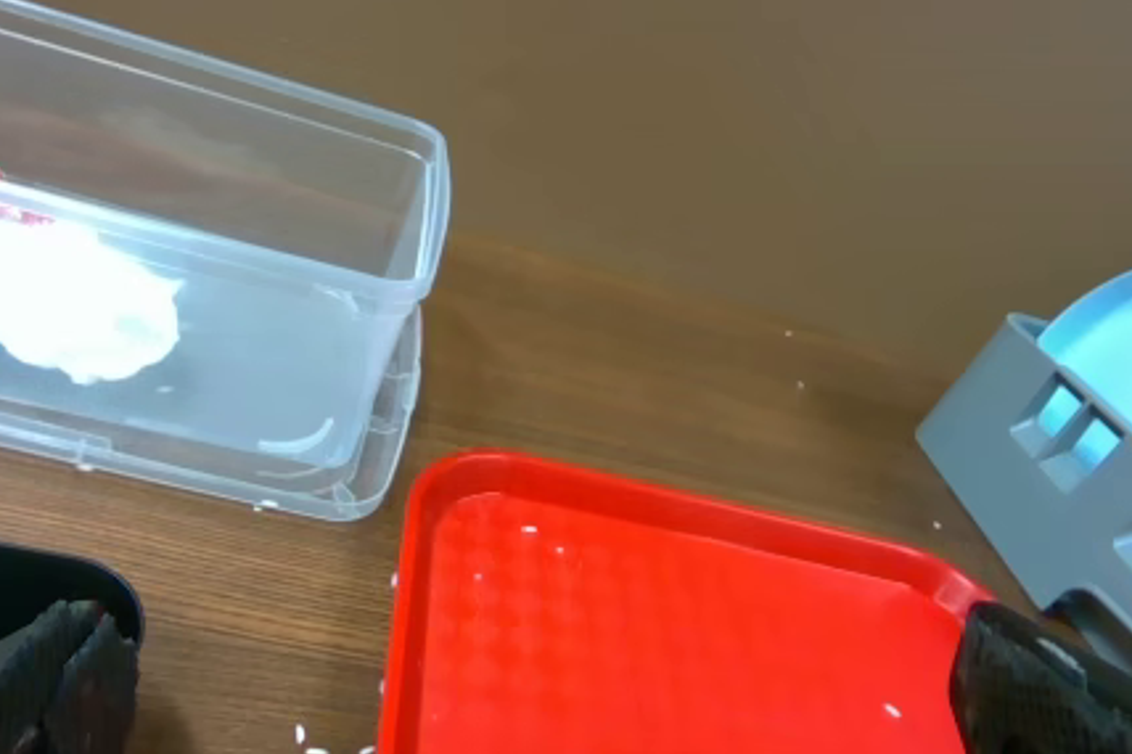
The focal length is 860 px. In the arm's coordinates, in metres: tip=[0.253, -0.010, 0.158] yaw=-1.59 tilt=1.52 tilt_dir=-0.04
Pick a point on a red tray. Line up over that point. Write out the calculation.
Red tray: pixel (675, 649)
Going straight down, the gripper lands: below the picture
Error right in the picture ≈ 0.115 m
Error up in the picture ≈ 0.170 m
Picture right, in the arm's axes = (cos(yaw), sin(yaw)) = (cos(-1.59), sin(-1.59)) = (-0.019, -1.000)
Picture up, in the arm's axes = (-sin(yaw), cos(yaw)) = (1.000, -0.019)
Move = error right · picture right + error up · picture up = 0.115 · (-0.019, -1.000) + 0.170 · (1.000, -0.019) = (0.168, -0.118) m
Goal = tip + move = (0.253, -0.010) + (0.168, -0.118) = (0.421, -0.128) m
Distance to move = √(0.168² + (-0.118)²) = 0.205 m
Lined up before the move (within 0.02 m)? 0.205 ≥ 0.02, so no
